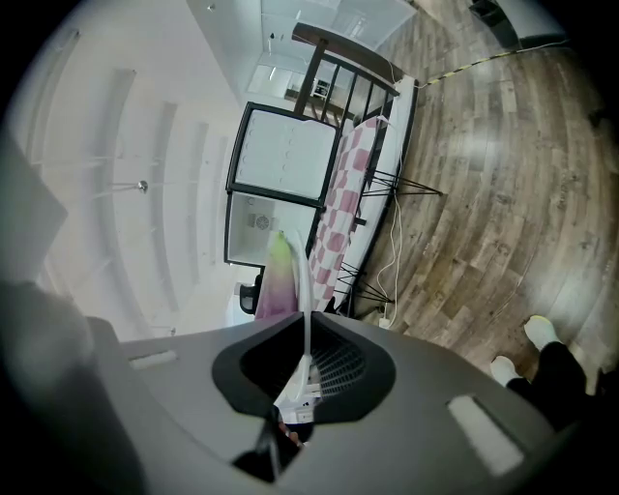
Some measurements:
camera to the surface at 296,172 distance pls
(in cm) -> Approximately 63 cm.
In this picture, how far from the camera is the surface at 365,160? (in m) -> Approximately 0.52 m.
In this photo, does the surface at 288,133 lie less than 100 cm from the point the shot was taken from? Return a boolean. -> True
